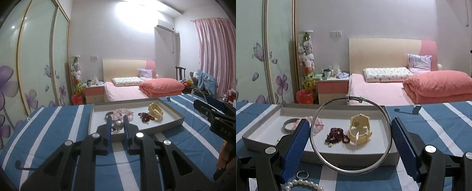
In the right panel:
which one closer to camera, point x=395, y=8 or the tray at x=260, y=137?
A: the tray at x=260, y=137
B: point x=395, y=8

A

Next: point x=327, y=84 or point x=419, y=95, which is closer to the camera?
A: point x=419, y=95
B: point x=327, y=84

A

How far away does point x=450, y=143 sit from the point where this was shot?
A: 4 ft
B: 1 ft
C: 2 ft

B

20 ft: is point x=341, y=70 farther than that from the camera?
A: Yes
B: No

B

